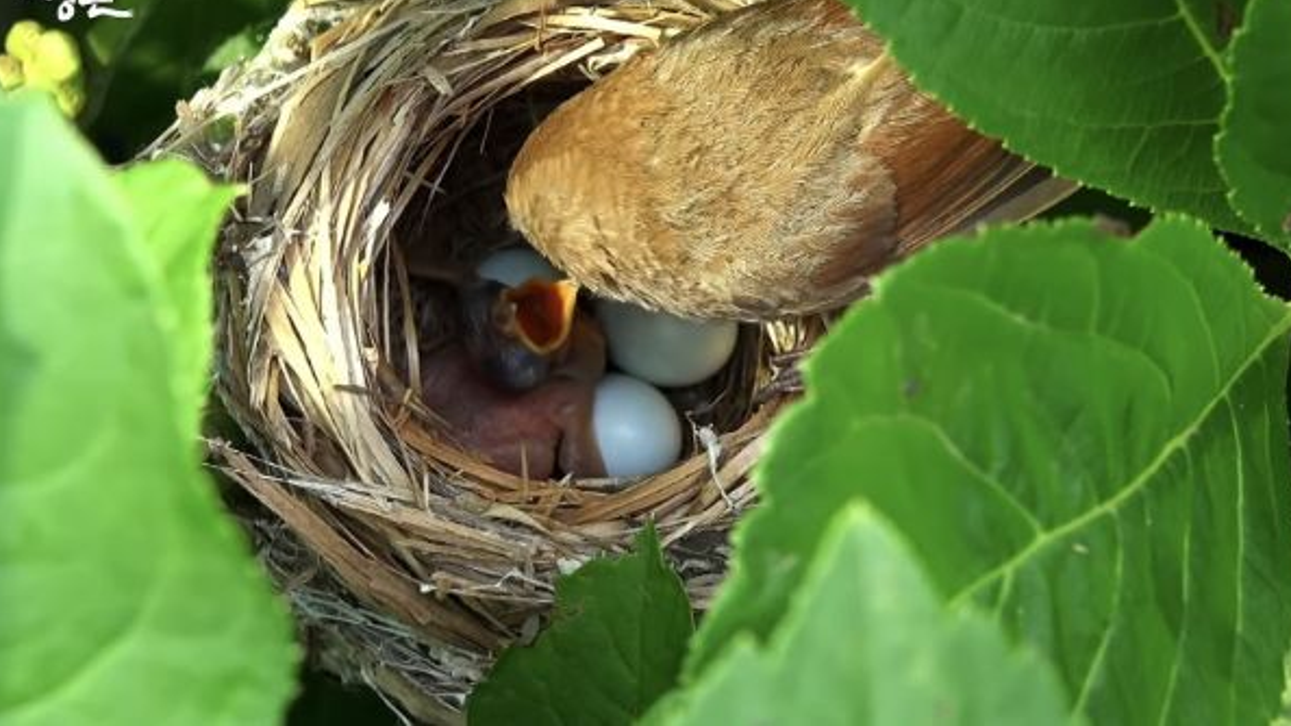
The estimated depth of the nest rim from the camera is 11 inches.
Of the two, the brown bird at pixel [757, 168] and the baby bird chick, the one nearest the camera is the brown bird.
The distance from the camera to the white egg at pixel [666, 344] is 12 inches.
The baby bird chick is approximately 1 inch in width.
